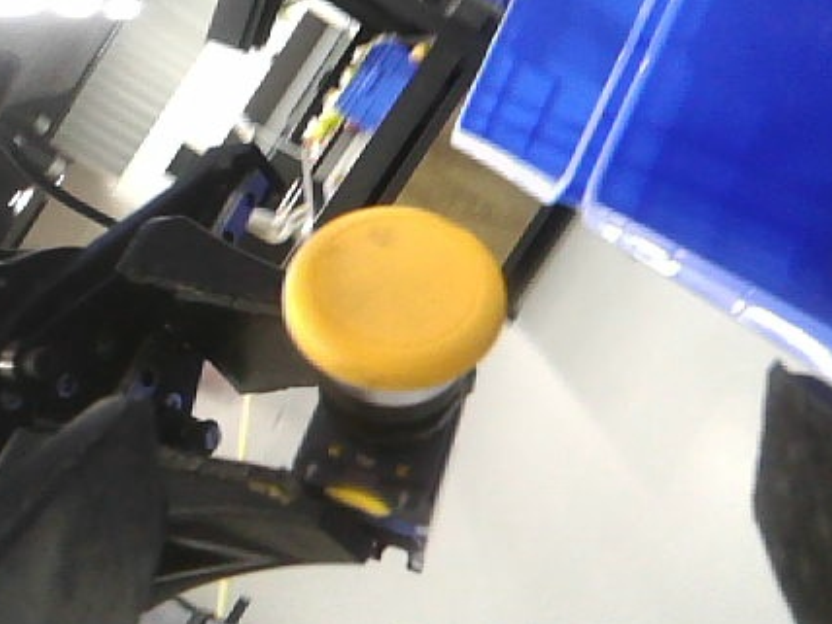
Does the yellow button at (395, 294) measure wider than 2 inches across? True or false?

false

